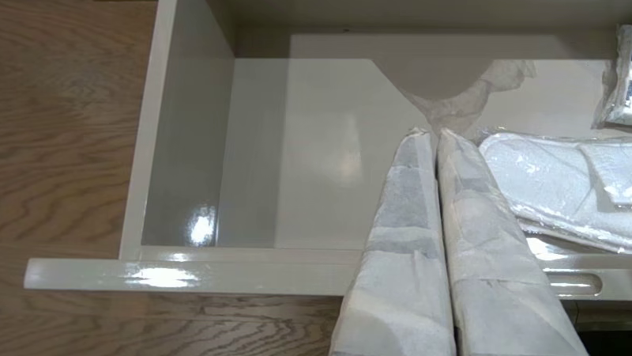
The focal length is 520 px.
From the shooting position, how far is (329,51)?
0.578m

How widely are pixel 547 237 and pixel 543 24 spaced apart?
23.5cm

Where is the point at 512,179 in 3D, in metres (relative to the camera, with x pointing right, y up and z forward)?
(0.186, -0.002, 0.467)

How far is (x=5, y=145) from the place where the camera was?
1.075 metres

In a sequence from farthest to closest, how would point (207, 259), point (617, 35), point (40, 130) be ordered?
point (40, 130) > point (617, 35) > point (207, 259)

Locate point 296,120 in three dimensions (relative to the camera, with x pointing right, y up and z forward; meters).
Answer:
(-0.019, 0.061, 0.558)

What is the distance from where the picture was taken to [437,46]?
1.838 feet

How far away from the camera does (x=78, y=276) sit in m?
0.352

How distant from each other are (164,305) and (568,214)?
2.304ft

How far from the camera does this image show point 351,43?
22.70 inches

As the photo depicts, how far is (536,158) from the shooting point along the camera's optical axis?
47.3cm

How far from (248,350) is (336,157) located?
0.479m

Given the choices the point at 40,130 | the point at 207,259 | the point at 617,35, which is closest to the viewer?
the point at 207,259

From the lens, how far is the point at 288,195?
1.747 feet

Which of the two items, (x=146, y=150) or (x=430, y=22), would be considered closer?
(x=146, y=150)

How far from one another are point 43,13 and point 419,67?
921mm

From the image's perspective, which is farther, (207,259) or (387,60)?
(387,60)

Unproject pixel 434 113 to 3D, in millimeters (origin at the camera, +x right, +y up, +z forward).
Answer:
(128, 68, 540)

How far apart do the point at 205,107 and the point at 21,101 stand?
76.4 cm

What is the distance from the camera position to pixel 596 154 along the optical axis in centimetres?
46.1

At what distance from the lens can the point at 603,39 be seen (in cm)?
52.7

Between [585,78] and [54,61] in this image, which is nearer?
[585,78]

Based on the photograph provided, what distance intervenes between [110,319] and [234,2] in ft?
2.094
